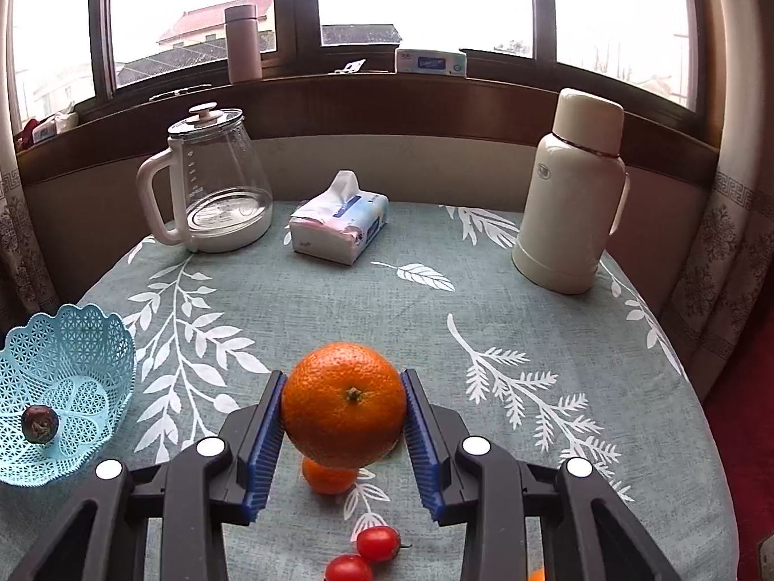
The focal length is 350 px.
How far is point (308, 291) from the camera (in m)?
0.400
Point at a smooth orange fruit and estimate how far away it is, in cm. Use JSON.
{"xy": [341, 401], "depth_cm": 9.4}
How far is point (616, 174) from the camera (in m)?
0.298
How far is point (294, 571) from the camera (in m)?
0.176
